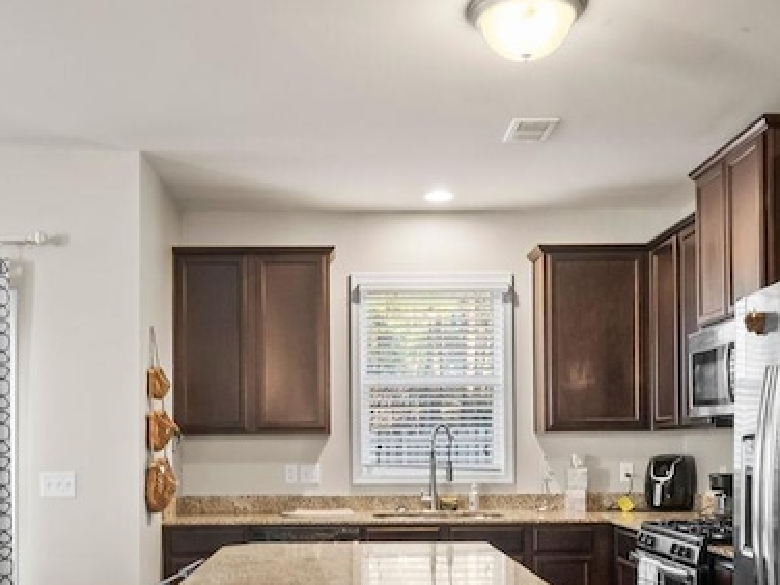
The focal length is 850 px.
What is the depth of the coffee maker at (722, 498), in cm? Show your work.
Edge pixels: (721, 472), (722, 518)
Real size ≈ 23.4 cm
Apparent size = √((722 - 721)² + (518 - 472)²) = 46 px
Distance from the camera = focal length · real size / apparent size = 850 · 23.4 / 46 = 432.4 cm
